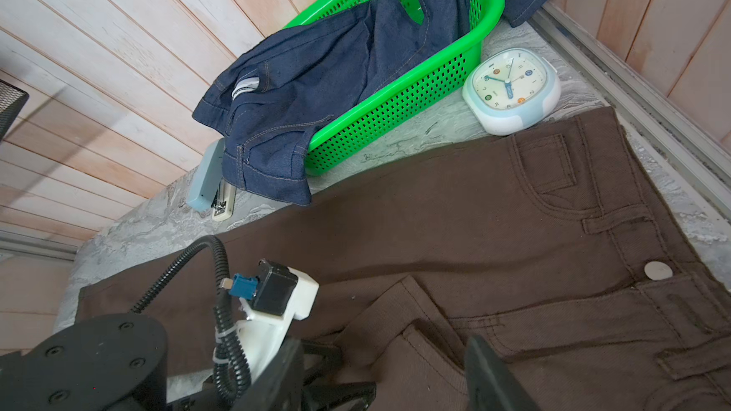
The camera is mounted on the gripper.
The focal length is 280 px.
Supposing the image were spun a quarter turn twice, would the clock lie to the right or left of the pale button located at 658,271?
right

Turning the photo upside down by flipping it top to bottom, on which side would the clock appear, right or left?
right

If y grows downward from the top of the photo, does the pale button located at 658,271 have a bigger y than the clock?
yes

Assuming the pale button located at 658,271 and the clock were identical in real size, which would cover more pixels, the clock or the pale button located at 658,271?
the pale button

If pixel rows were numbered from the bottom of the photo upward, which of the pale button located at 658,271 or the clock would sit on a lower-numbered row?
the pale button

